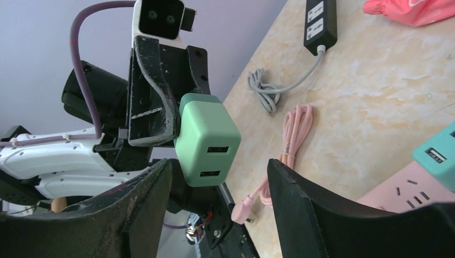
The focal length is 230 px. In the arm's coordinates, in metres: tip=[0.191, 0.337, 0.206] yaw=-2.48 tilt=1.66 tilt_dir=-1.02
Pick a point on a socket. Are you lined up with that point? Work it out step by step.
Socket: pixel (411, 189)
Where the gripper would land, going straight down: (221, 162)
Gap right in the image ≈ 0.059 m
Gap up in the image ≈ 0.017 m, after correcting for the viewing angle (in raw pixels, the point is below the landing spot)
Image right, in the arm's axes = (cos(yaw), sin(yaw)) = (cos(-2.48), sin(-2.48)) = (-0.789, -0.614)
Image up, in the arm's axes = (-sin(yaw), cos(yaw)) = (0.614, -0.789)
Move = gap right × image right + gap up × image up = 0.059 × (-0.789, -0.614) + 0.017 × (0.614, -0.789) = (-0.036, -0.050) m
Goal = tip + move = (0.191, 0.337) + (-0.036, -0.050) = (0.155, 0.287) m
Distance to move = √((-0.036)² + (-0.050)²) = 0.062 m
Lined up (within 0.02 m)? 0.062 ≥ 0.02, so no
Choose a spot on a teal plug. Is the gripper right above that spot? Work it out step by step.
Teal plug: pixel (207, 141)
Where the gripper would land, going straight down: (221, 162)
Gap right in the image ≈ 0.021 m, after correcting for the viewing angle (in raw pixels, the point is left of the landing spot)
Gap up in the image ≈ -0.012 m, after correcting for the viewing angle (in raw pixels, the point is above the landing spot)
Image right, in the arm's axes = (cos(yaw), sin(yaw)) = (cos(-2.48), sin(-2.48)) = (-0.789, -0.614)
Image up, in the arm's axes = (-sin(yaw), cos(yaw)) = (0.614, -0.789)
Move = gap right × image right + gap up × image up = 0.021 × (-0.789, -0.614) + (-0.012) × (0.614, -0.789) = (-0.024, -0.003) m
Goal = tip + move = (0.191, 0.337) + (-0.024, -0.003) = (0.167, 0.334) m
Distance to move = √((-0.024)² + (-0.003)²) = 0.024 m
Lined up (within 0.02 m)? 0.024 ≥ 0.02, so no
